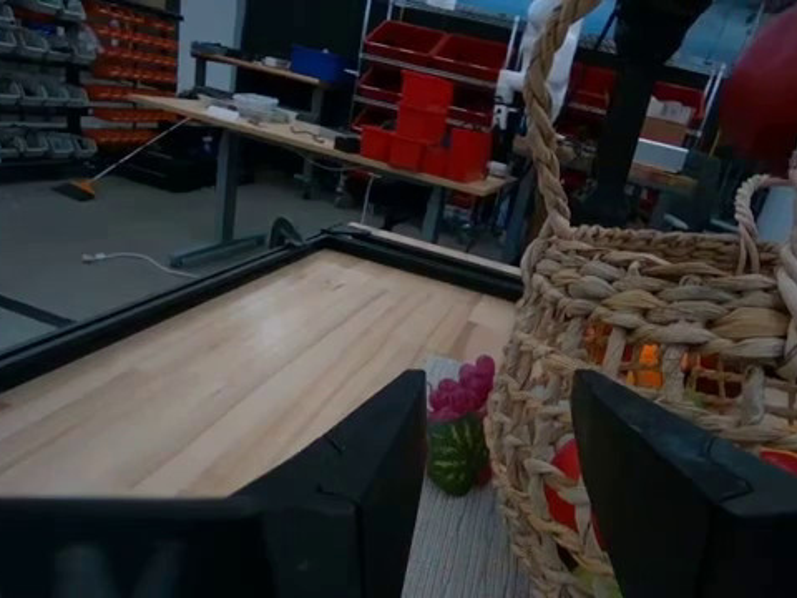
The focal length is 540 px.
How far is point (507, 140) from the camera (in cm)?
263.1
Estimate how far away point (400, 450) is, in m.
0.077
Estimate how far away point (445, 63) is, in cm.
371.3
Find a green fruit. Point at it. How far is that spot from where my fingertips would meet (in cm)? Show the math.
Where the fingertips would meet: pixel (507, 398), depth ≈ 11.0 cm
Green fruit: pixel (459, 455), depth ≈ 36.2 cm
Ahead = object depth - fingertip depth = 36.2 - 11.0 = 25.2 cm
Right of the fingertips ≈ -0.9 cm
Down from the fingertips ≈ 8.3 cm
Straight-line distance = √(ahead² + right² + down²) = √(25.2² + (-0.9)² + 8.3²) = 26.5 cm
